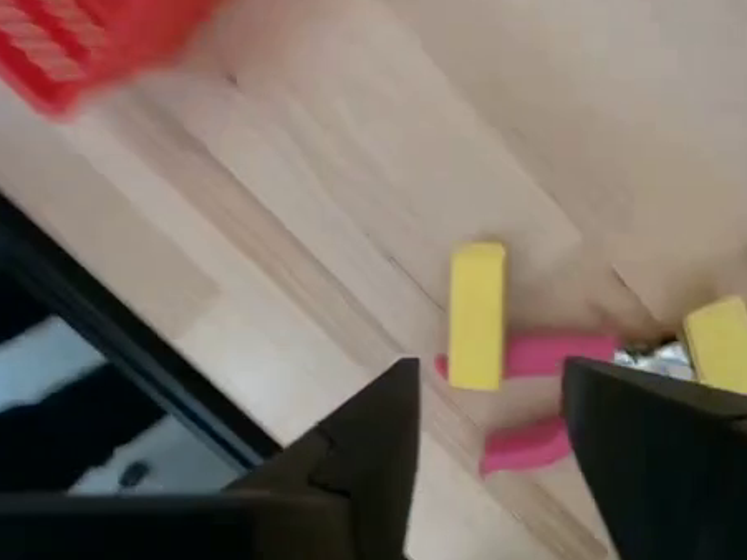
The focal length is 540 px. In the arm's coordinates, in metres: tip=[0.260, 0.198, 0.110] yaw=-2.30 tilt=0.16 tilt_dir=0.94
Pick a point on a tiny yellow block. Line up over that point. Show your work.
Tiny yellow block: at (476, 294)
Where the gripper would land: (520, 231)
Offset right in the image: about -0.015 m
Offset up in the image: about -0.019 m
Image right, in the arm's axes = (cos(yaw), sin(yaw)) = (cos(-2.30), sin(-2.30)) = (-0.666, -0.746)
Image up, in the arm's axes = (-sin(yaw), cos(yaw)) = (0.746, -0.666)
Move = offset right * image right + offset up * image up = -0.015 * (-0.666, -0.746) + (-0.019) * (0.746, -0.666) = (-0.004, 0.024) m
New position = tip + move = (0.260, 0.198) + (-0.004, 0.024) = (0.256, 0.222) m
Length of the move = sqrt((-0.004)^2 + 0.024^2) = 0.024 m
Already lined up (within 0.02 m)? 0.024 >= 0.02, so no
